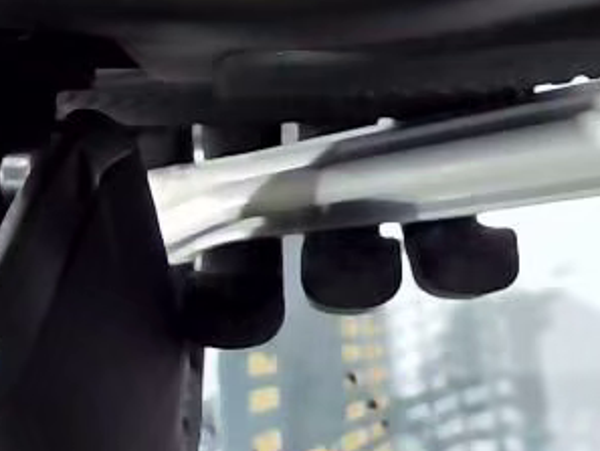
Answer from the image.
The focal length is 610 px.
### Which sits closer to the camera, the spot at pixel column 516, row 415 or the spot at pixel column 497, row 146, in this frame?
the spot at pixel column 497, row 146

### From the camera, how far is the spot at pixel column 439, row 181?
roughly 3.4 inches

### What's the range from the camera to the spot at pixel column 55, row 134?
roughly 2.4 inches

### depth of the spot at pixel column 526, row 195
roughly 3.5 inches

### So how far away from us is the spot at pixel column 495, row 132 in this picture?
roughly 3.3 inches

